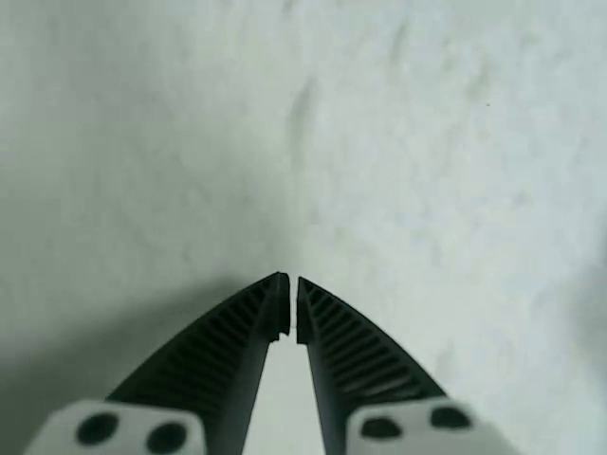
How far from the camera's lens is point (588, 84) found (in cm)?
15.9

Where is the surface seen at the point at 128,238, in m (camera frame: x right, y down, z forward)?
(-0.054, 0.003, 0.126)

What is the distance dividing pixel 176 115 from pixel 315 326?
76mm

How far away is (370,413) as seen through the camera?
75mm

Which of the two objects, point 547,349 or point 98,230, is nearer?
point 98,230

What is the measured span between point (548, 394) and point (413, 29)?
0.445 ft

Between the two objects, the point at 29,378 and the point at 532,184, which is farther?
the point at 532,184

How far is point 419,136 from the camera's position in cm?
14.6

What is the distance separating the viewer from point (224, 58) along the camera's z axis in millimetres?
134

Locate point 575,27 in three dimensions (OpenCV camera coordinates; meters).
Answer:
(0.098, -0.075, 0.159)

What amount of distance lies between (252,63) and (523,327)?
12.7 cm

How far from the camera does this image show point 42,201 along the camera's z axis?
122 mm

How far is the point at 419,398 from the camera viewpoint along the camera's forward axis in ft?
0.277

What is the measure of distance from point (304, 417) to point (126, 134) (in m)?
0.102

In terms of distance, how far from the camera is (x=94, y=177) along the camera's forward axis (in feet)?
0.411

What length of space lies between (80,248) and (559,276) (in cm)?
15.8

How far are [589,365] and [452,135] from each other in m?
0.097

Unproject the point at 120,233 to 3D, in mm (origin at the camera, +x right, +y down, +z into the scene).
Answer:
(-56, 2, 126)

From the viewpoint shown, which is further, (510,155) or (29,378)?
(510,155)

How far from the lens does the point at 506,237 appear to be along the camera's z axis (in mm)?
150

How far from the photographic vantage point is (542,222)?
0.502ft
